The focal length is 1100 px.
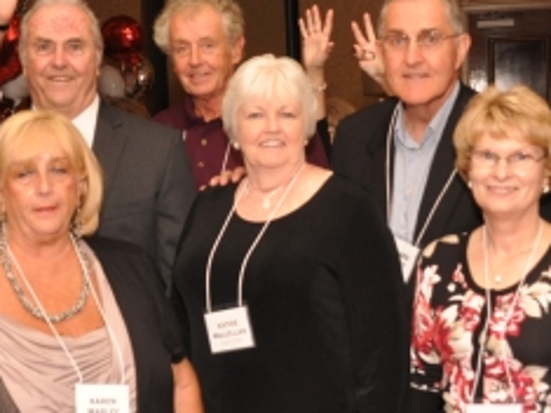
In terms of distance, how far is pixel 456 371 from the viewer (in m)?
2.32

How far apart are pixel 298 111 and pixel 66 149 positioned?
0.55 metres

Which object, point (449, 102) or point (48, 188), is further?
point (449, 102)

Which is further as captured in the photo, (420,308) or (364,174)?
(364,174)

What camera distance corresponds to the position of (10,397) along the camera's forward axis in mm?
2068

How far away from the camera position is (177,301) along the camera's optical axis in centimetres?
251

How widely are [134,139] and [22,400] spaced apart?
3.23 feet

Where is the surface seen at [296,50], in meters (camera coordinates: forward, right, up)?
(11.28, 0.21, 1.60)

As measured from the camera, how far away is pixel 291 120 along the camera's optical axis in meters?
2.44

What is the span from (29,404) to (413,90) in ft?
4.31

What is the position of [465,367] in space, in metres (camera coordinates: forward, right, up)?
(2.30, 0.39, -0.33)

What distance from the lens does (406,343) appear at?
2373 millimetres

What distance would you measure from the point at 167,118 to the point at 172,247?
3.20ft

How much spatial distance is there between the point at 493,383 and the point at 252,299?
525mm

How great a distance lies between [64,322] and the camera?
2164 millimetres

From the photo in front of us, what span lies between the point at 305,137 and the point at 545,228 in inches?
21.8

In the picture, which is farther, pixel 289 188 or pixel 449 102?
pixel 449 102

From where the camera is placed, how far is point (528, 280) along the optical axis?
225 cm

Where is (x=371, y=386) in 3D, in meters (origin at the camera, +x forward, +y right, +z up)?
(2.33, 0.20, -0.38)

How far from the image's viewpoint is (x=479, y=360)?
7.47 ft

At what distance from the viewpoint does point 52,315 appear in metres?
2.15
